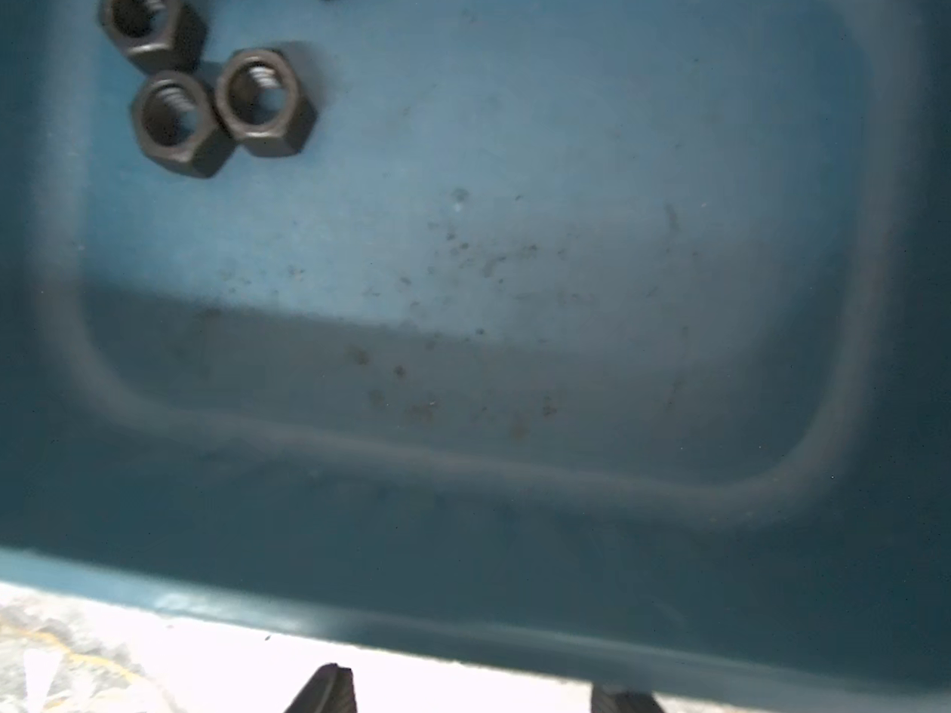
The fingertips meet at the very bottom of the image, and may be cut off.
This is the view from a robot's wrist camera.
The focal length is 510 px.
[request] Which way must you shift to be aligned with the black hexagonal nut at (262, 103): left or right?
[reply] left
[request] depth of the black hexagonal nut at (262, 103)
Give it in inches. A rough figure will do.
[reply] 5
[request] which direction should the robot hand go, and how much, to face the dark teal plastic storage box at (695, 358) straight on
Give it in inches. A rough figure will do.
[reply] right 2 and up 1
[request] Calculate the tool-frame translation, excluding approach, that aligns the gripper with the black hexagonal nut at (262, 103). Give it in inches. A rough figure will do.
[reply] left 2 and up 4
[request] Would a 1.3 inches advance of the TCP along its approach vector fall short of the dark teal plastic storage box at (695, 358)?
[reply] Yes
